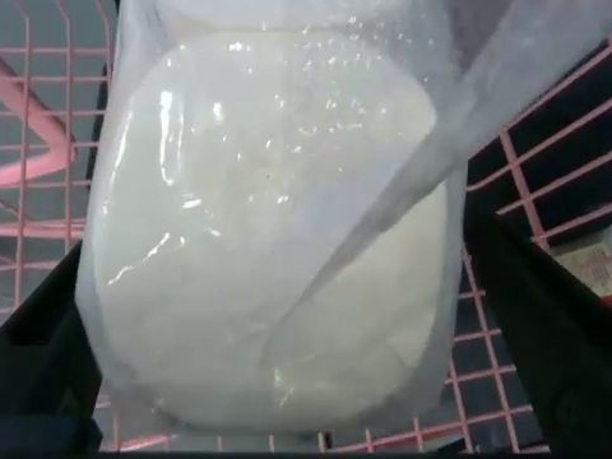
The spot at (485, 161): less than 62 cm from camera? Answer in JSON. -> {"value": true}
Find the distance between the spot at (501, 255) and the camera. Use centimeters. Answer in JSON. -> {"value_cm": 10.9}
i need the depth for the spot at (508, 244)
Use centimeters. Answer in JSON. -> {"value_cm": 10.8}
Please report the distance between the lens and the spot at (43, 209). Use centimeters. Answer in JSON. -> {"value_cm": 74.6}
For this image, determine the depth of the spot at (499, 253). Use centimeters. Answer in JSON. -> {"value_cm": 11.1}
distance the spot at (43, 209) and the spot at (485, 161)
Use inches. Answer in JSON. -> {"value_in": 29.2}
